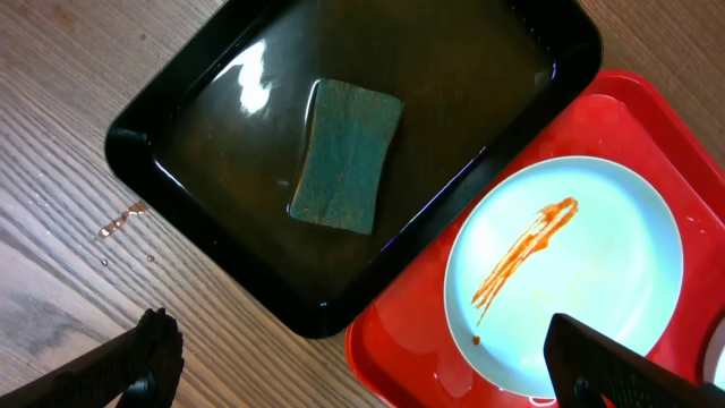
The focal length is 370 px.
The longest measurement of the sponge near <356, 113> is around 8.7 cm.
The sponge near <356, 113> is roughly 4.7 cm across.
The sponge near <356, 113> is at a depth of 22.7 cm.
